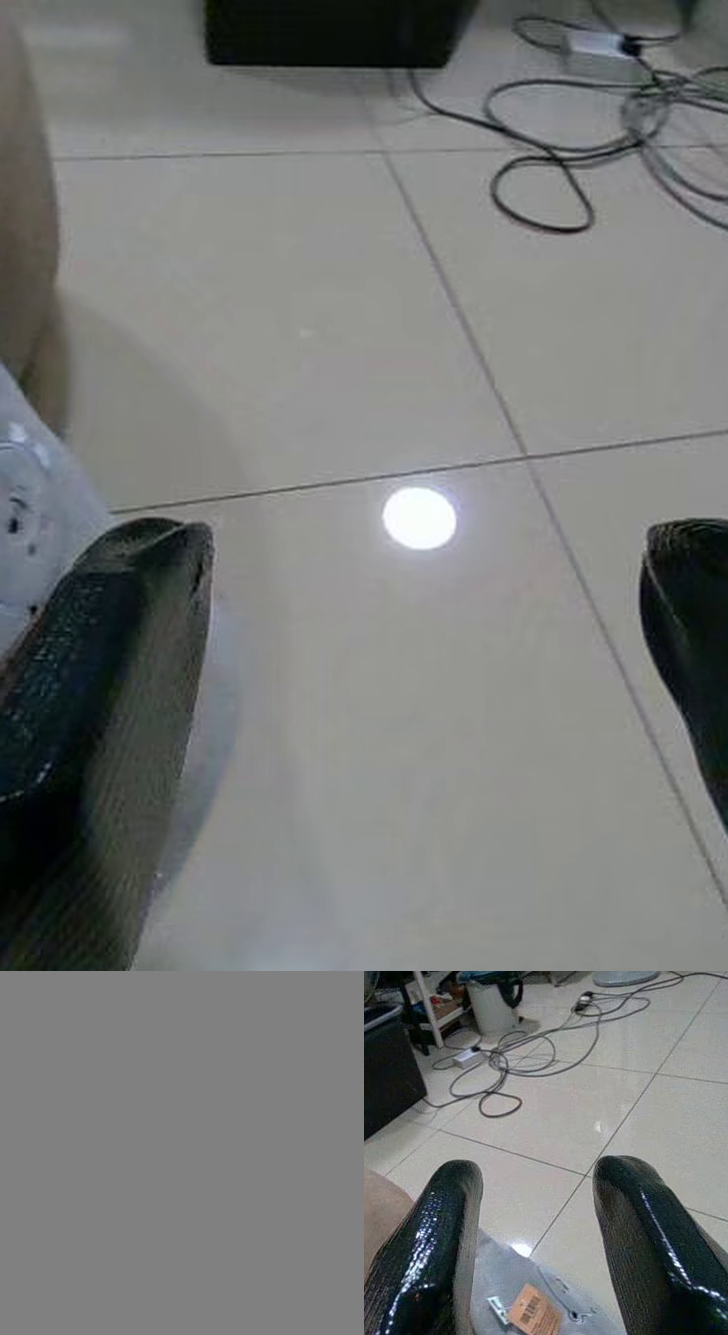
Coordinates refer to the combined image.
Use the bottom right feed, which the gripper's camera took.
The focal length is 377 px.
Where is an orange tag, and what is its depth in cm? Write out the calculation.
Location: (528, 1315)
Opposite edges: (515, 1300), (556, 1331)
Apparent size = √((556 − 515)² + (1331 − 1300)²) = 51 px
Actual size ≈ 4.7 cm
Depth = focal length × actual size / apparent size = 377 × 4.7 / 51 = 34.7 cm
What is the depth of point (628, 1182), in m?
0.08
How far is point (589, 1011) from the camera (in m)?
1.77
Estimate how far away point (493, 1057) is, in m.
1.60
